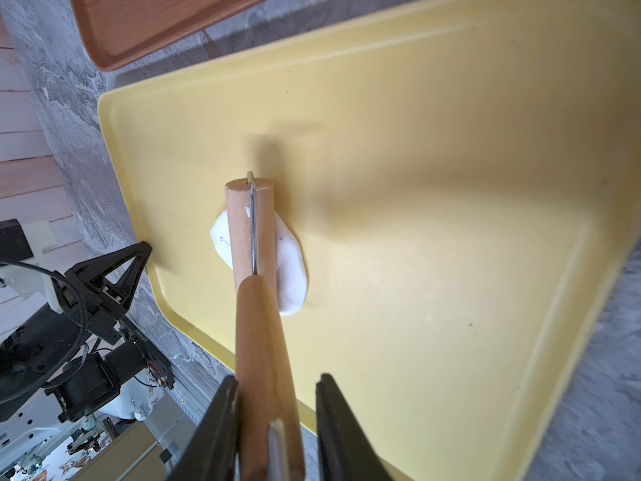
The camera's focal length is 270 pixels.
how far away is the point at [550, 428] from the camera in this shot
Give it in centimetres. Roughly is fine. Spell it out. Answer: Fifteen centimetres.
For the log: distance between the point at [13, 231] and the point at [170, 79]? Give it in centimetres. Roughly is fine. Spell it out. Answer: Nineteen centimetres.
What's the length of the vector from the point at [321, 30] to the point at [498, 459]? Give it in centimetres. Roughly is fine. Spell it out. Answer: Twenty-three centimetres.
Between the point at [498, 459] and the point at [321, 30], which is nearer the lens? Answer: The point at [321, 30].
Looking at this photo, what's the depth of the point at [601, 405]? Give it in centimetres. Roughly is fine. Spell it out. Answer: Thirteen centimetres.
What's the distance from my viewpoint to the point at [9, 145]? Give it in centimetres. Roughly is fine. Spell it out. Answer: Forty-four centimetres.
distance from camera to the point at [13, 231]? Give it in centimetres. Roughly is fine. Spell it out. Answer: Twenty centimetres.
